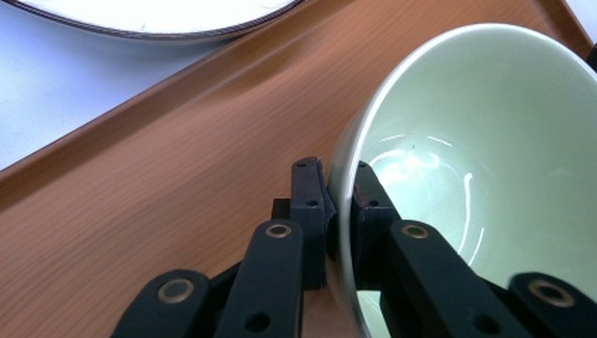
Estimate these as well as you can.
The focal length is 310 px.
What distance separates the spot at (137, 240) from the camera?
11.8 centimeters.
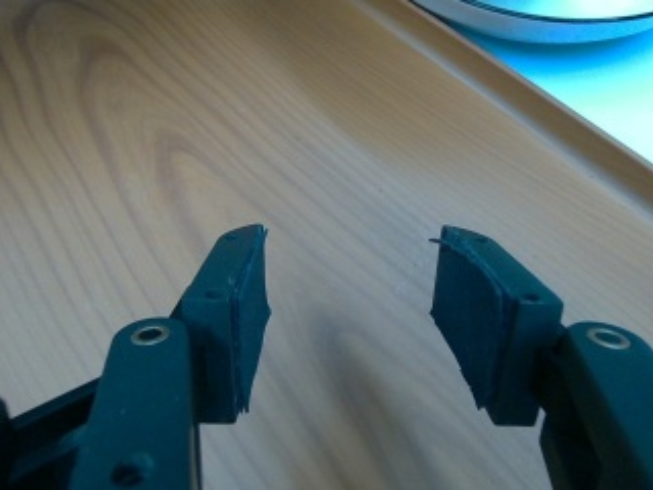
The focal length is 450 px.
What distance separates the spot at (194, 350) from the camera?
7.4 centimeters.
